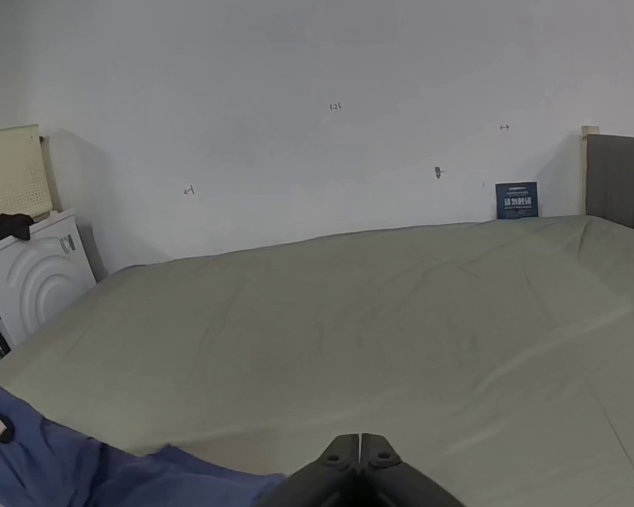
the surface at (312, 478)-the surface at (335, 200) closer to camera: The surface at (312, 478)
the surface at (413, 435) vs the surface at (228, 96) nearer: The surface at (413, 435)
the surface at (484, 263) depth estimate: 71.1 cm
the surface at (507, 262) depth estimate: 69.4 cm
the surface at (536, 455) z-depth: 25.3 cm
